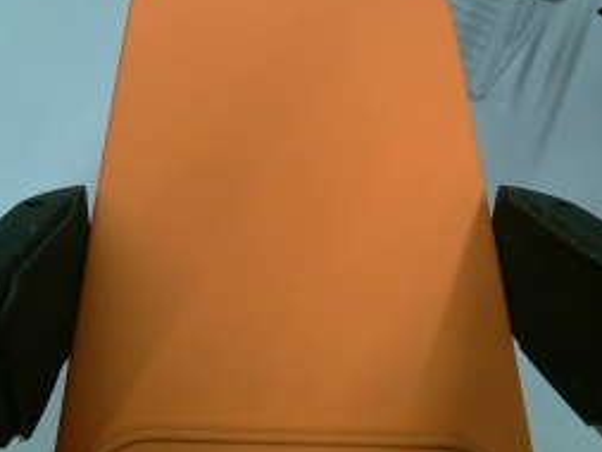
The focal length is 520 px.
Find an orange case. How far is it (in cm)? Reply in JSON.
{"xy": [293, 360], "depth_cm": 7.9}
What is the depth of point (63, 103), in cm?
27.0
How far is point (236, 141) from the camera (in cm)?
9.4
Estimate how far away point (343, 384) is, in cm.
7.8
